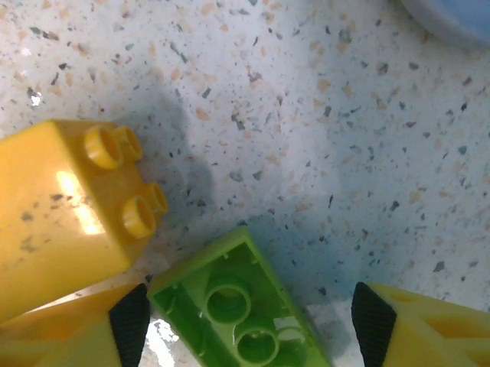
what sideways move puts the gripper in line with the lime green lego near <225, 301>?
Left by 0.008 m.
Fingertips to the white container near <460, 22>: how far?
Approx. 0.093 m.
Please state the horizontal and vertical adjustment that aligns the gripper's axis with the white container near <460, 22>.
Right by 0.051 m and up by 0.076 m.
